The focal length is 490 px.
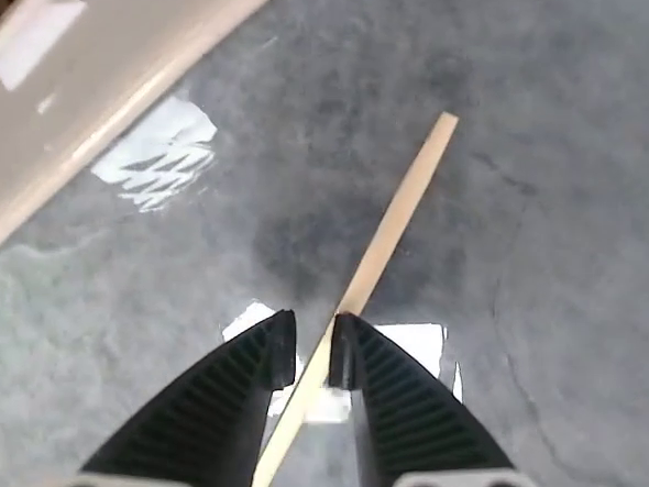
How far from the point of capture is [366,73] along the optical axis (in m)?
0.115

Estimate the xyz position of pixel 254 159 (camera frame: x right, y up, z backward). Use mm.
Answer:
(-17, 21, -124)

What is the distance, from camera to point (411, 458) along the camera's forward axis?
0.267 feet

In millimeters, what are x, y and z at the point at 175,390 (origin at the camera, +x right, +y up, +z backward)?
(-29, -29, -97)

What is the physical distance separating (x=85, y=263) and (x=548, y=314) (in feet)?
0.403

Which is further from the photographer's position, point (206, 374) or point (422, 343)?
point (422, 343)

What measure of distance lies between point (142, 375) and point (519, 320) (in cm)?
10.5

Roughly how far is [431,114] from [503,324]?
0.056 metres

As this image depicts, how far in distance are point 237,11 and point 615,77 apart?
85mm

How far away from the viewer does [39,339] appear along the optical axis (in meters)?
0.145

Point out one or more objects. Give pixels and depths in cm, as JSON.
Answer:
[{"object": "basket wall", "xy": [106, 59], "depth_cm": 12.0}]

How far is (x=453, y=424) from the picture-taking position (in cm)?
8.8

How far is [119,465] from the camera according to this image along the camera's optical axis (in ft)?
0.258

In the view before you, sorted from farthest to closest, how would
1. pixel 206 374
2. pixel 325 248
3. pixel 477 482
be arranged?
pixel 325 248 → pixel 206 374 → pixel 477 482

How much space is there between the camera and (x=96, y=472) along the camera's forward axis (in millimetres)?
77

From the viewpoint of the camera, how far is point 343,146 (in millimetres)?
120

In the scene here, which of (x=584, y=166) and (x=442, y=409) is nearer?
(x=442, y=409)

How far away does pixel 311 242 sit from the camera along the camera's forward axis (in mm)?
127
